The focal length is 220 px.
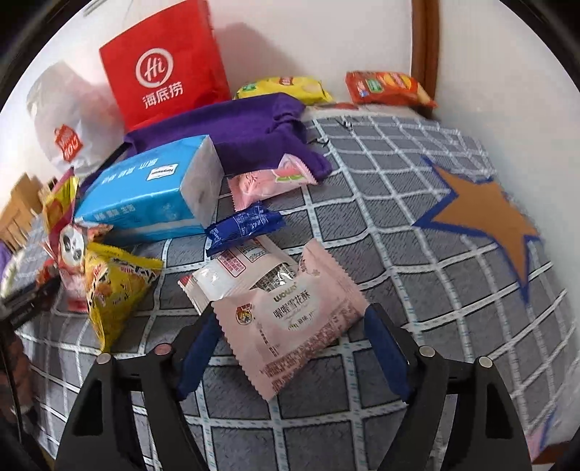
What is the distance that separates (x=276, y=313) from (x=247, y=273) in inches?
1.45

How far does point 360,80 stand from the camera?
35.3cm

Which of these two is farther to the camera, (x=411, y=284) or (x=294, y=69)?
(x=294, y=69)

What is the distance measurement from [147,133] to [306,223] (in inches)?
16.07

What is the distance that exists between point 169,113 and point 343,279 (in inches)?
17.55

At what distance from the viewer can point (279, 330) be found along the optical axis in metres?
0.10

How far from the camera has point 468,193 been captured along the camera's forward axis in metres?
0.18

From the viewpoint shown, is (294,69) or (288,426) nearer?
(288,426)

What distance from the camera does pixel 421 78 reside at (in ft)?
1.23

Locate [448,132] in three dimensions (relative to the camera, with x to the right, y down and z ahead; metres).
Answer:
(0.261, -0.194, 0.274)

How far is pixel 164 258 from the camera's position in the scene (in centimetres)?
16.6

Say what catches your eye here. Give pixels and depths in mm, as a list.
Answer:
- pale pink snowflake-crisp packet (290, 319): 101 mm
- blue tissue pack (144, 195): 135 mm
- white-and-pink packet (236, 268): 131 mm
- purple cloth (246, 126): 303 mm

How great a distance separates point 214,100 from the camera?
1.095 feet

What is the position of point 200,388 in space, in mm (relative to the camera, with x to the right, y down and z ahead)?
(-54, 81, 101)

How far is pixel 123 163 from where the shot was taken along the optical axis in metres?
0.17

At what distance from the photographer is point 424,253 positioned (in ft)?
0.46

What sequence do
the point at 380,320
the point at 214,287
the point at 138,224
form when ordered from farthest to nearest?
the point at 138,224 > the point at 214,287 > the point at 380,320

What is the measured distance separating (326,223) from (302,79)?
375 mm
